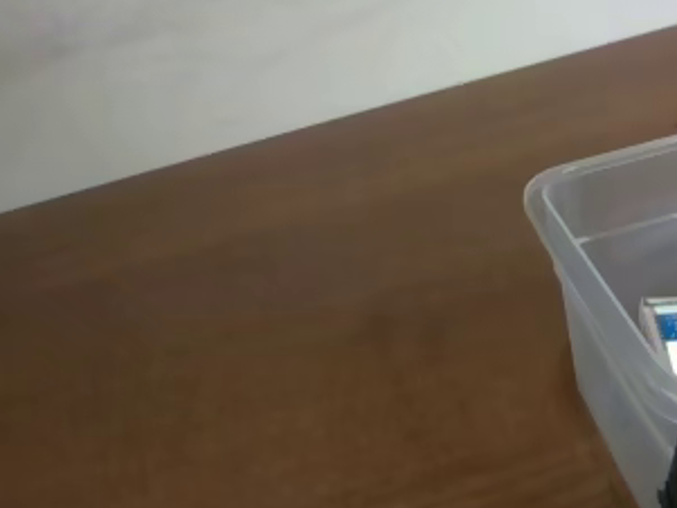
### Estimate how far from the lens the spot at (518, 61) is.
61.8 cm

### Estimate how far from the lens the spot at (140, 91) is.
58.9 cm

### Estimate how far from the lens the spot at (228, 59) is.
58.5 cm

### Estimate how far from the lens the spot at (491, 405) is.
32.7 cm

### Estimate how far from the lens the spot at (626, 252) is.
30.0 cm

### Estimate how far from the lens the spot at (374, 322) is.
39.2 cm

